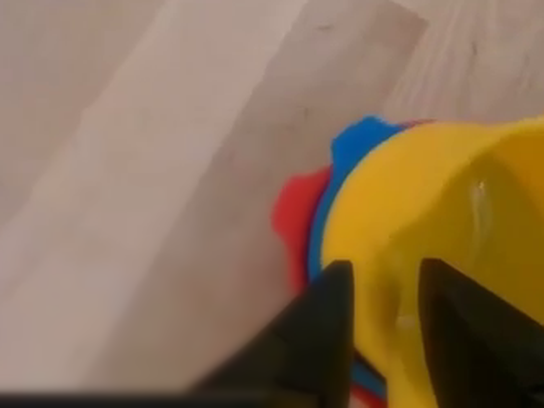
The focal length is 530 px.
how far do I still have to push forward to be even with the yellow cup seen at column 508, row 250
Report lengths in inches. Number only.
1.6
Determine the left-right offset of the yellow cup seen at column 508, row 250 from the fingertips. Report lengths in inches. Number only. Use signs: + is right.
1.5
